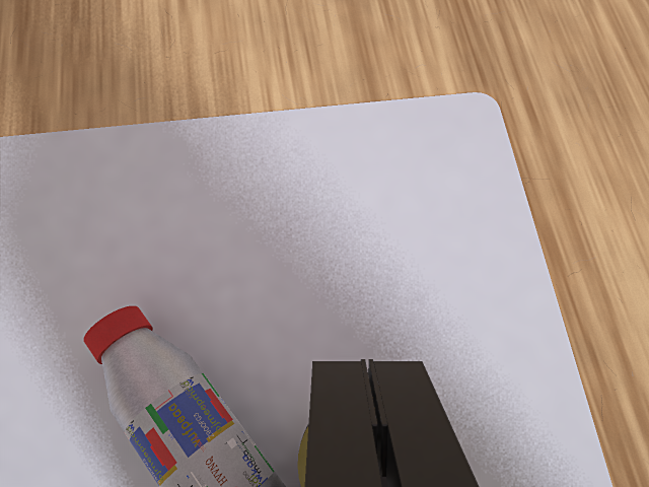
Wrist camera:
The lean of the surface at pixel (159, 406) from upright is 86 deg.
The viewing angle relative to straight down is 20 deg.
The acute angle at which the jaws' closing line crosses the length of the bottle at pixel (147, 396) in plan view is 50 deg.
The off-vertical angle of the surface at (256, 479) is 44 deg.
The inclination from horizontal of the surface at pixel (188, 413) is 25 deg.
